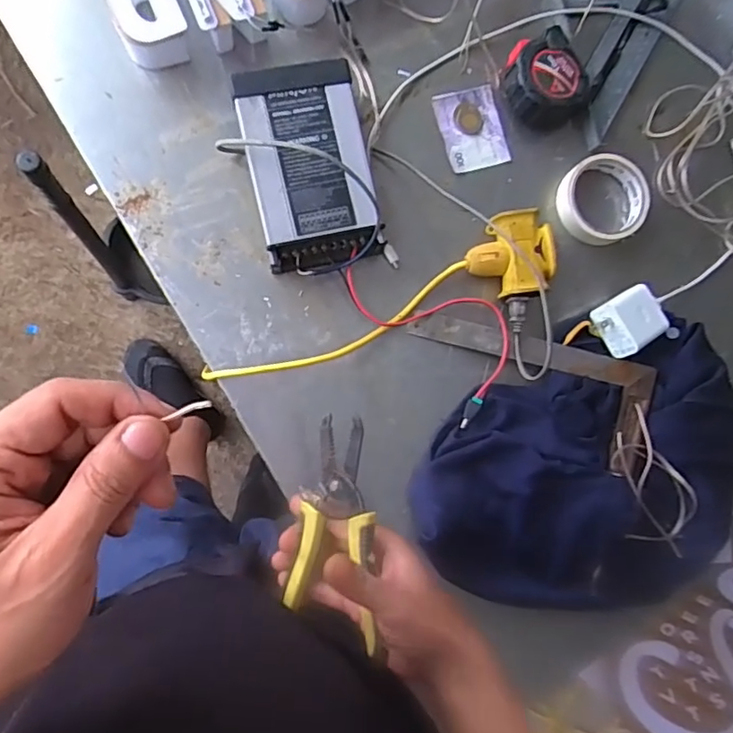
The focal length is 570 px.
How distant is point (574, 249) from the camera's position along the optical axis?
615 mm

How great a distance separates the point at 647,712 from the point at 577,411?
100.3 centimetres

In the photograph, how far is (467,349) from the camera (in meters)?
0.57

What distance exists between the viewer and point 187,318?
54.6 centimetres

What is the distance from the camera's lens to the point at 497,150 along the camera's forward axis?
60.3cm

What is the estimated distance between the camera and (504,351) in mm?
570

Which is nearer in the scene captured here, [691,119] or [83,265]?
[691,119]

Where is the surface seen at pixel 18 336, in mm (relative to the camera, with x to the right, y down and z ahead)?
(-759, -65, 1246)

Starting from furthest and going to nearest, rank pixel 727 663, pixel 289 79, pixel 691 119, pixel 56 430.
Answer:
pixel 727 663, pixel 691 119, pixel 289 79, pixel 56 430

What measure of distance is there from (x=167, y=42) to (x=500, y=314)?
0.40 m

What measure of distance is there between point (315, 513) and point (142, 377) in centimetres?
93.4

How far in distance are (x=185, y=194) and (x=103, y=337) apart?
81.3cm

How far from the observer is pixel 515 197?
608 millimetres

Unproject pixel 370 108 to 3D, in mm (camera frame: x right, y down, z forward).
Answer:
(4, -262, 582)

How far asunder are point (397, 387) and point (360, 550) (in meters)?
0.22

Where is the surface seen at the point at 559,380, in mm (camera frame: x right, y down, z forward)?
(190, 14, 563)

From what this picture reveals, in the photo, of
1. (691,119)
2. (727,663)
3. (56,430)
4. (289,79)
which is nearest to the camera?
(56,430)

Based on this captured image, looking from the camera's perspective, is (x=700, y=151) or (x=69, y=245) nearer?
(x=700, y=151)

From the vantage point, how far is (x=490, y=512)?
0.55m

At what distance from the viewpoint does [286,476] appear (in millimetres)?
558

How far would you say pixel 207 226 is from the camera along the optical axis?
21.76 inches

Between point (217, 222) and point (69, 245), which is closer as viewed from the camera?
point (217, 222)

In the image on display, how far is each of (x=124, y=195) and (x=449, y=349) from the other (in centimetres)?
34.8
